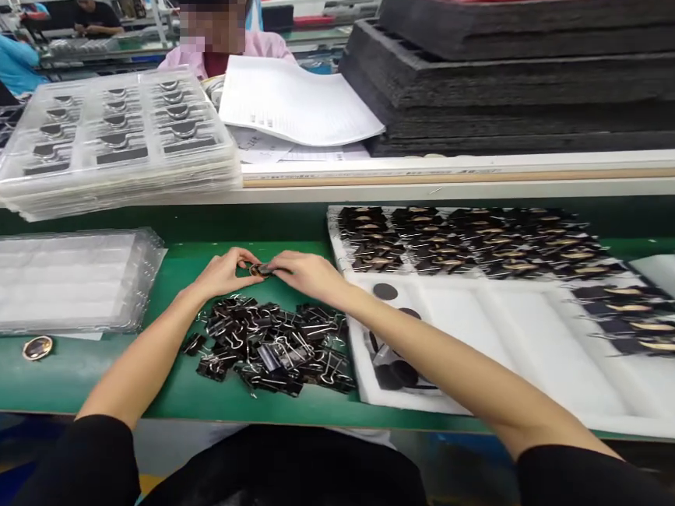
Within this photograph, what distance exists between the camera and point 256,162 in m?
0.306

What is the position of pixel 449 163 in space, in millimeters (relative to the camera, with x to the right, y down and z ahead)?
(118, -138, 363)

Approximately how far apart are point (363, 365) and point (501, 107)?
0.419 meters

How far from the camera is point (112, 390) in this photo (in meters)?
0.213

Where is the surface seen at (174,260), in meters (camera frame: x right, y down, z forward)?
(-0.328, 0.022, 0.438)

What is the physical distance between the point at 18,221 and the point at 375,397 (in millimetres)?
739

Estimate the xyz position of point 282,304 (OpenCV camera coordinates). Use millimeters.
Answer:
(-92, 122, 437)

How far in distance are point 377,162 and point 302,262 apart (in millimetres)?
191

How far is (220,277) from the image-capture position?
380 millimetres

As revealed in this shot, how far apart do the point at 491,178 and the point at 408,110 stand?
14.3 centimetres

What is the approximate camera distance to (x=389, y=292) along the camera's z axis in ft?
1.614

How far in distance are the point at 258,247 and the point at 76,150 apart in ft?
1.228

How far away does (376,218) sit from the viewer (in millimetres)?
560

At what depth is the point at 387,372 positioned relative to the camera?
0.392m

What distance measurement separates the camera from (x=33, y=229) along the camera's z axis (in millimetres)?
307

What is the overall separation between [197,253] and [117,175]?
333 mm

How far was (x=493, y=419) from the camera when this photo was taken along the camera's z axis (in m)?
0.325

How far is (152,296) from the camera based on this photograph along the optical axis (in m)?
0.368
